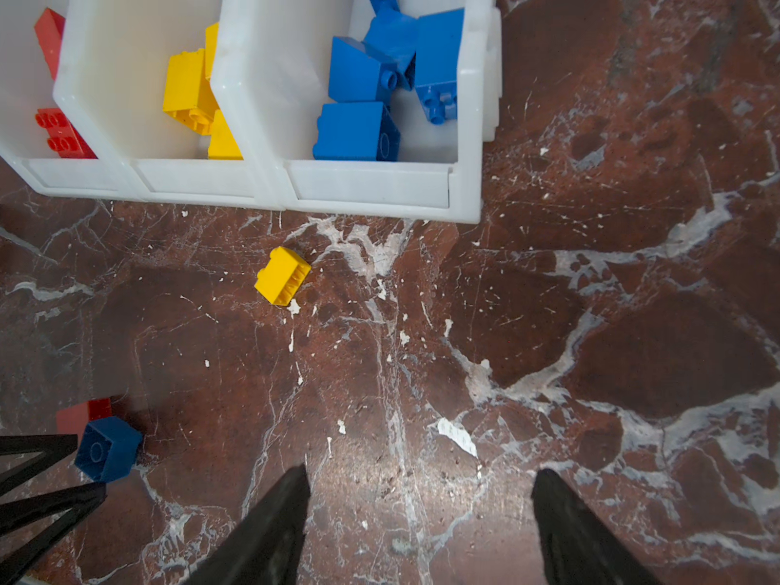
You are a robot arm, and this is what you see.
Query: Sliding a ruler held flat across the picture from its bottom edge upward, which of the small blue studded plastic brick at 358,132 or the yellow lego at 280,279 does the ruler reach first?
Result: the yellow lego
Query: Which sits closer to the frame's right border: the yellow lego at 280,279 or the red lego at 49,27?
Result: the yellow lego
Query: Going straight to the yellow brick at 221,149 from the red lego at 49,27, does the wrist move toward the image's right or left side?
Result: right
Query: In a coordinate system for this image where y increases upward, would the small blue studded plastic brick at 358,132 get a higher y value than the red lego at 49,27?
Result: no
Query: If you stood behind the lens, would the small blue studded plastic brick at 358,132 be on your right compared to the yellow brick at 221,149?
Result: yes
